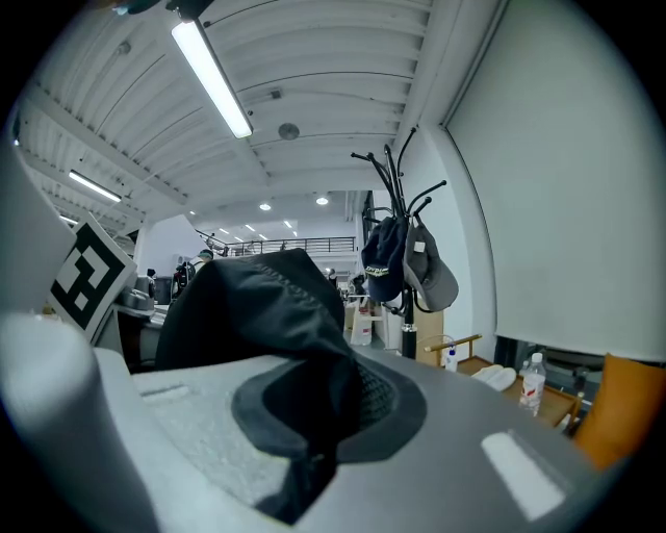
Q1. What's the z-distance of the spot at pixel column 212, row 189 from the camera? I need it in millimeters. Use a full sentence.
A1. The camera sees the spot at pixel column 212, row 189 at a depth of 2239 mm.

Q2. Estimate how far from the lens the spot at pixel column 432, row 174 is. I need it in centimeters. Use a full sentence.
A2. The range from the camera to the spot at pixel column 432, row 174 is 114.9 cm.

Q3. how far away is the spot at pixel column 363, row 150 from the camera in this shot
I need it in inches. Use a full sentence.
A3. Looking through the camera, the spot at pixel column 363, row 150 is about 72.4 in away.

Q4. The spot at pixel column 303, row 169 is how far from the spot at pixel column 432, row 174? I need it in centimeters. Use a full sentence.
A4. Between the spot at pixel column 432, row 174 and the spot at pixel column 303, row 169, the distance is 181.5 cm.

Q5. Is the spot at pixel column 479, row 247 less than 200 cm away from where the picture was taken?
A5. yes

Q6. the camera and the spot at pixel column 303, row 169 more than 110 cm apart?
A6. yes

